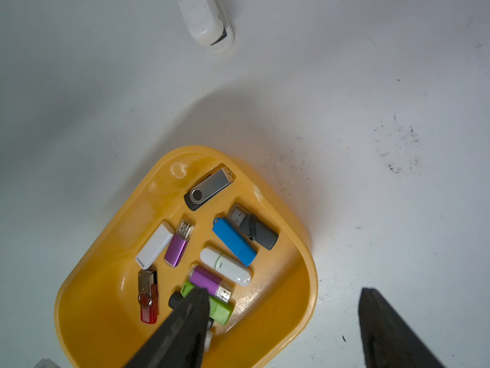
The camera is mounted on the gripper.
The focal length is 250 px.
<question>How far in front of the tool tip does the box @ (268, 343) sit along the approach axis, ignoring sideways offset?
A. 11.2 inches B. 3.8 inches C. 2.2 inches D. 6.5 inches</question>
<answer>C. 2.2 inches</answer>
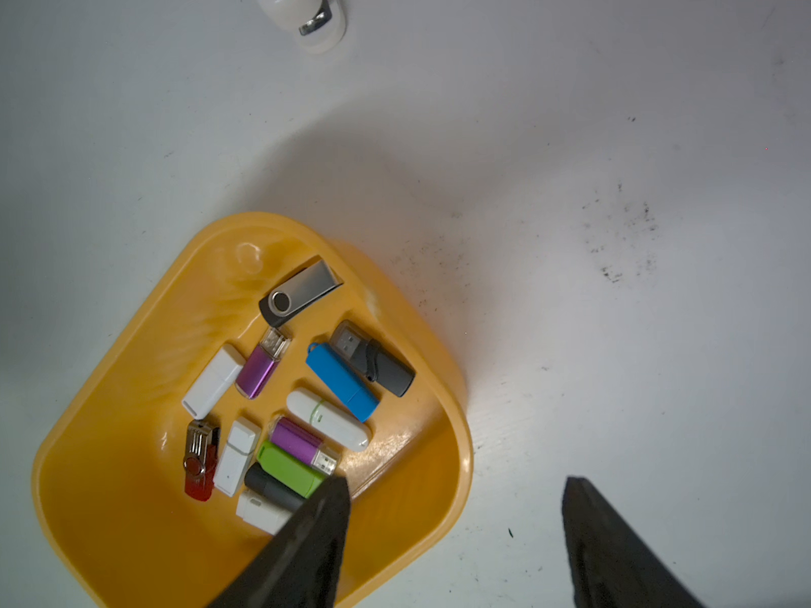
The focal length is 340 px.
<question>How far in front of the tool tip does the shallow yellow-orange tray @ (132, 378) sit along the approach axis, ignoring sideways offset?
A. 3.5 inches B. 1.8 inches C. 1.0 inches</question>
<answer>A. 3.5 inches</answer>
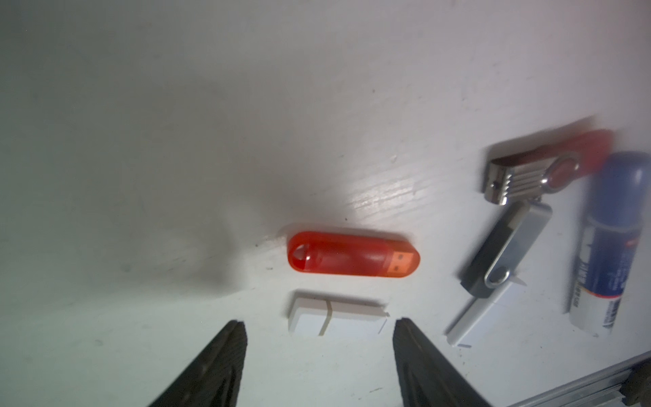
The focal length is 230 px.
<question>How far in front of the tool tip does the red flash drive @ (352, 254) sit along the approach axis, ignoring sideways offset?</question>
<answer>0.7 inches</answer>
